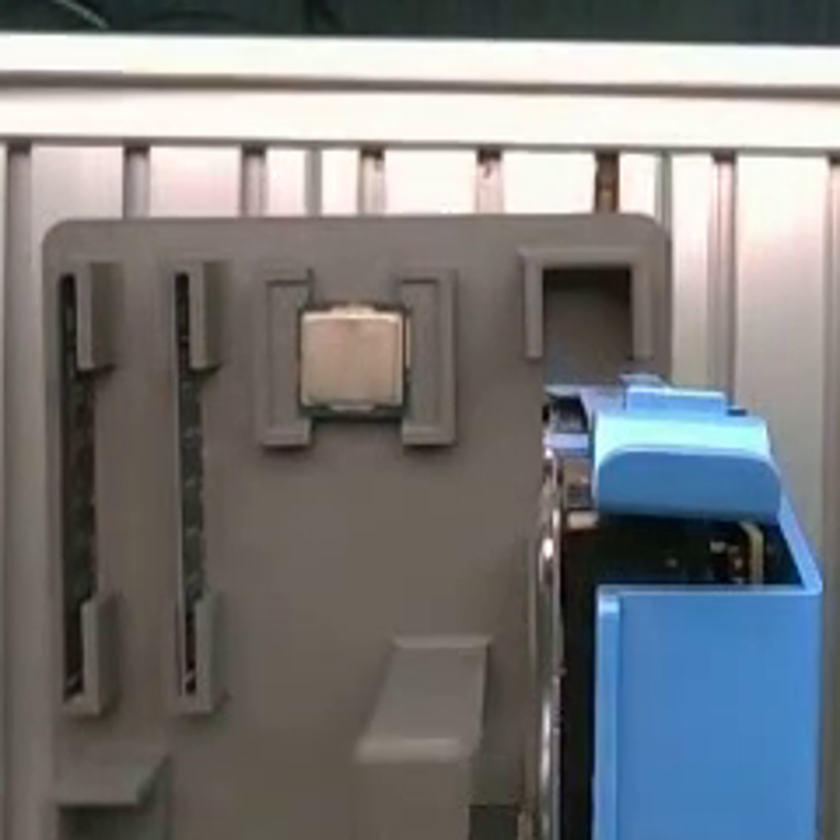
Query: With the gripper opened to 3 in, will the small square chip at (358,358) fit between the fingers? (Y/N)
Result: Y.
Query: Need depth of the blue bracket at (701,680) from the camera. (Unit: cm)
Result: Approximately 11.4 cm.
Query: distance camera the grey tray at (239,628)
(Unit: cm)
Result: Approximately 46.3 cm.
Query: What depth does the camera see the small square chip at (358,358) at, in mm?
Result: Approximately 452 mm.
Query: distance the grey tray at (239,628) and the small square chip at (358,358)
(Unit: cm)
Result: Approximately 10.0 cm.
